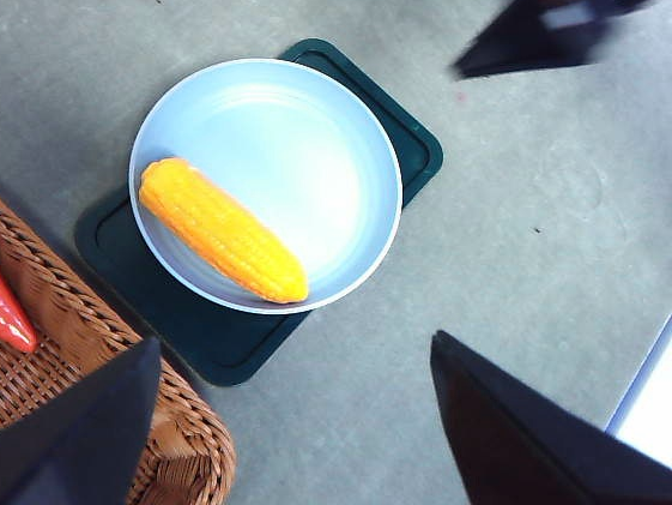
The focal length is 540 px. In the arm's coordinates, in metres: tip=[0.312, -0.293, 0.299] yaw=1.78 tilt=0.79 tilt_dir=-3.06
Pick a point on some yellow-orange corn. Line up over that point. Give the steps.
Yellow-orange corn: at (218, 228)
Where the gripper would land: (249, 424)
Offset right in the picture ≈ -0.027 m
Offset up in the picture ≈ 0.119 m
Picture right, in the arm's axes = (cos(yaw), sin(yaw)) = (cos(1.78), sin(1.78)) = (-0.208, 0.978)
Picture up, in the arm's axes = (-sin(yaw), cos(yaw)) = (-0.978, -0.208)
Move = offset right × picture right + offset up × picture up = -0.027 × (-0.208, 0.978) + 0.119 × (-0.978, -0.208) = (-0.111, -0.051) m
New position = tip + move = (0.312, -0.293) + (-0.111, -0.051) = (0.201, -0.344) m
Length of the move = √((-0.111)² + (-0.051)²) = 0.122 m
Already lined up (within 0.02 m)? 0.122 ≥ 0.02, so no
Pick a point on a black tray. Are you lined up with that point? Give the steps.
Black tray: at (225, 343)
Where the gripper would land: (249, 424)
Offset right in the picture ≈ -0.019 m
Offset up in the picture ≈ 0.052 m
Picture right, in the arm's axes = (cos(yaw), sin(yaw)) = (cos(1.78), sin(1.78)) = (-0.208, 0.978)
Picture up, in the arm's axes = (-sin(yaw), cos(yaw)) = (-0.978, -0.208)
Move = offset right × picture right + offset up × picture up = -0.019 × (-0.208, 0.978) + 0.052 × (-0.978, -0.208) = (-0.047, -0.029) m
New position = tip + move = (0.312, -0.293) + (-0.047, -0.029) = (0.265, -0.322) m
Length of the move = √((-0.047)² + (-0.029)²) = 0.055 m
Lined up (within 0.02 m)? 0.055 ≥ 0.02, so no
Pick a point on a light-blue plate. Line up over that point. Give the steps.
Light-blue plate: at (279, 133)
Where the gripper would land: (249, 424)
Offset right in the picture ≈ 0.016 m
Offset up in the picture ≈ 0.219 m
Picture right, in the arm's axes = (cos(yaw), sin(yaw)) = (cos(1.78), sin(1.78)) = (-0.208, 0.978)
Picture up, in the arm's axes = (-sin(yaw), cos(yaw)) = (-0.978, -0.208)
Move = offset right × picture right + offset up × picture up = 0.016 × (-0.208, 0.978) + 0.219 × (-0.978, -0.208) = (-0.218, -0.030) m
New position = tip + move = (0.312, -0.293) + (-0.218, -0.030) = (0.094, -0.323) m
Length of the move = √((-0.218)² + (-0.030)²) = 0.220 m
Already lined up (within 0.02 m)? 0.220 ≥ 0.02, so no
